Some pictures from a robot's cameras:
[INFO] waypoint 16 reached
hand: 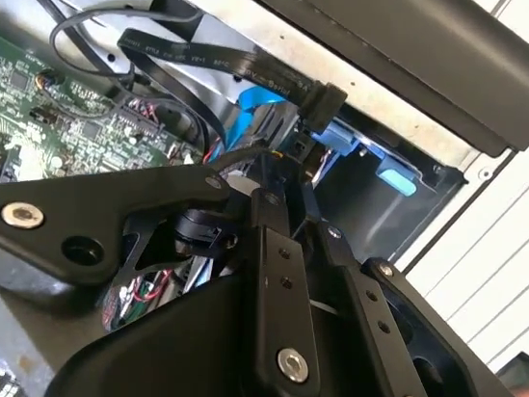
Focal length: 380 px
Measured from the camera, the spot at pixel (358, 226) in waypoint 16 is 0.21 m away.
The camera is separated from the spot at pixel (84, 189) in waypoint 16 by 0.08 m.
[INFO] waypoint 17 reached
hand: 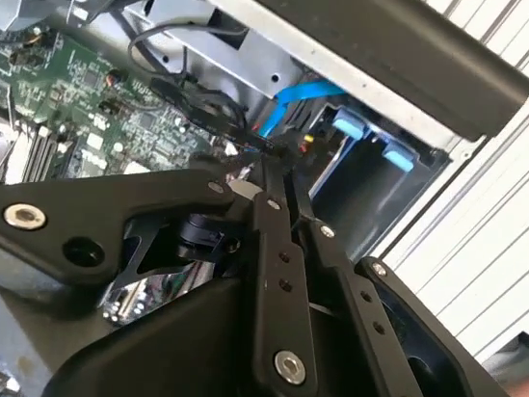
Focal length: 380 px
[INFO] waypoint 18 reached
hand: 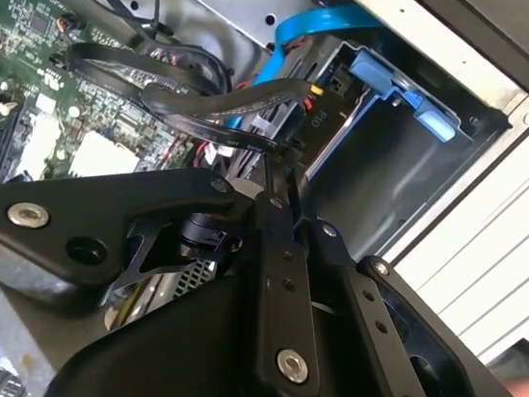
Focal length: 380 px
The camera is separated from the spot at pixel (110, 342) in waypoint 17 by 0.06 m.
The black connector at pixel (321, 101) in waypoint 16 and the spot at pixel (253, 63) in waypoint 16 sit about 0.02 m from each other.
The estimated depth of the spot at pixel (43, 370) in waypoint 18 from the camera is 0.06 m.
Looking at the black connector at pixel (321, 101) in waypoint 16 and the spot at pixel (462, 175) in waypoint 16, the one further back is the spot at pixel (462, 175) in waypoint 16.
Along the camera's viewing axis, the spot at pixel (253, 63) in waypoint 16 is 0.11 m out.
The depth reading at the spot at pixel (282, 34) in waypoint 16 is 0.12 m.
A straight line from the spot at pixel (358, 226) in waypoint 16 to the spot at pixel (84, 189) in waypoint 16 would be 0.16 m long.
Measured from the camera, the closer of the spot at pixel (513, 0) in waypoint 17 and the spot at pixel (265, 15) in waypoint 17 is the spot at pixel (265, 15) in waypoint 17.
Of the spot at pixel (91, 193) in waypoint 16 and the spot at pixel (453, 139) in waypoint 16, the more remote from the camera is the spot at pixel (453, 139) in waypoint 16.
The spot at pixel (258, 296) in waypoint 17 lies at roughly 0.08 m from the camera.
